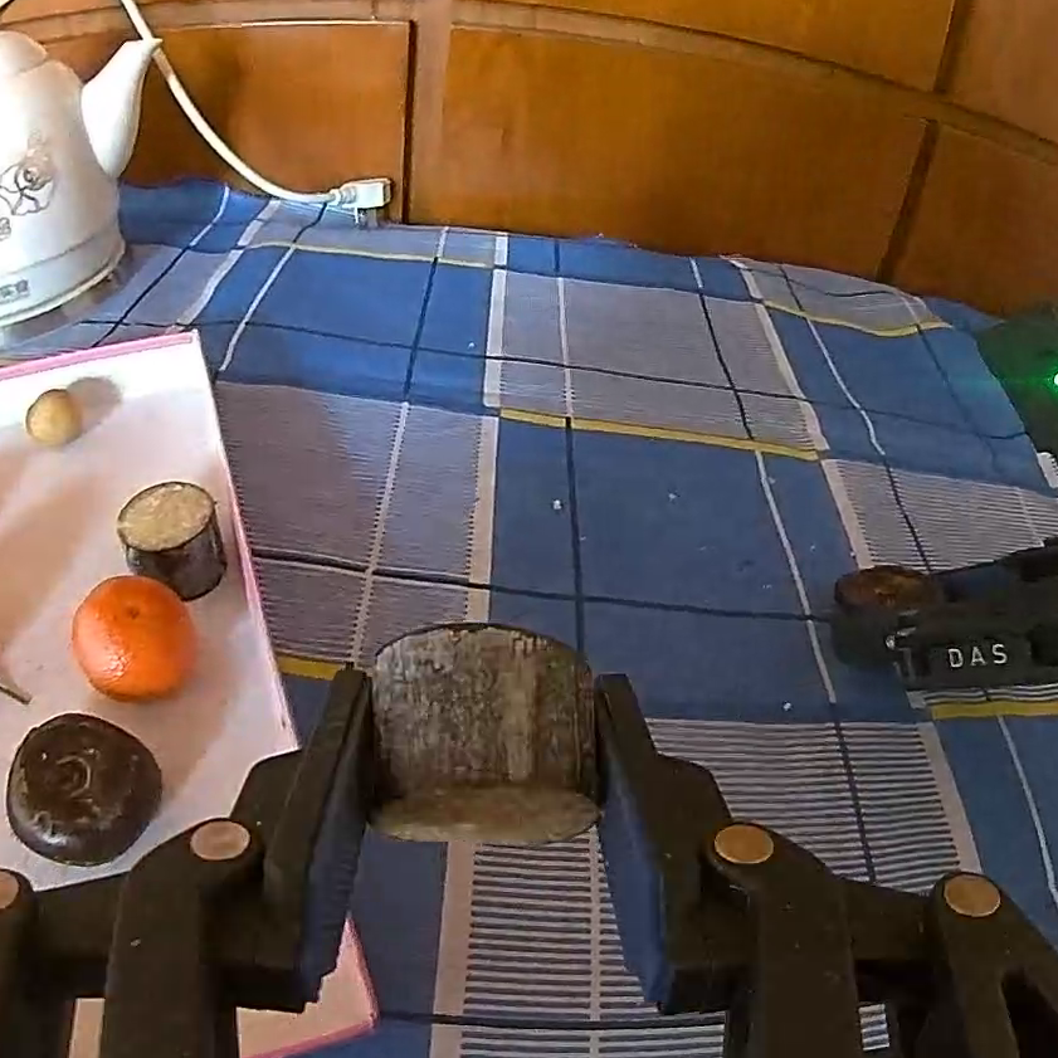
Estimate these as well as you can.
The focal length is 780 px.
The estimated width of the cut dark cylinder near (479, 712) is 3.0 cm.
